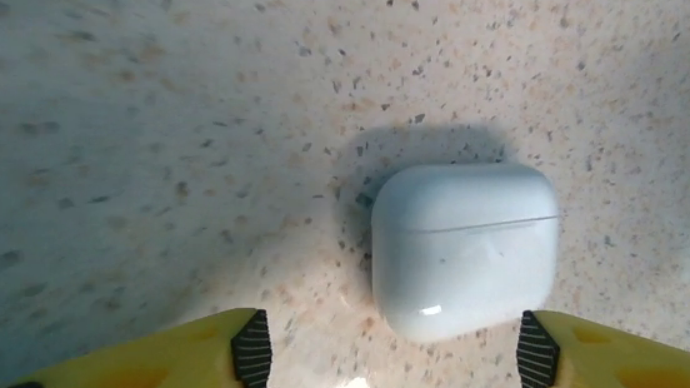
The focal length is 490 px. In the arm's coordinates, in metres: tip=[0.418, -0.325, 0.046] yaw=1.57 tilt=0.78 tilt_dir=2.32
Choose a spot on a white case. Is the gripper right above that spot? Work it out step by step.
White case: at (463, 250)
Where the gripper would land: (318, 298)
Gap right in the image ~ 0.028 m
Gap up in the image ~ 0.012 m
Image right, in the arm's axes = (cos(yaw), sin(yaw)) = (cos(1.57), sin(1.57)) = (0.001, 1.000)
Image up, in the arm's axes = (-sin(yaw), cos(yaw)) = (-1.000, 0.001)
Move = gap right * image right + gap up * image up = 0.028 * (0.001, 1.000) + 0.012 * (-1.000, 0.001) = (-0.012, 0.028) m
Target = tip + move = (0.418, -0.325) + (-0.012, 0.028) = (0.406, -0.297) m
Distance to move = sqrt((-0.012)**2 + 0.028**2) = 0.030 m
Lined up (within 0.02 m)? 0.030 >= 0.02, so no
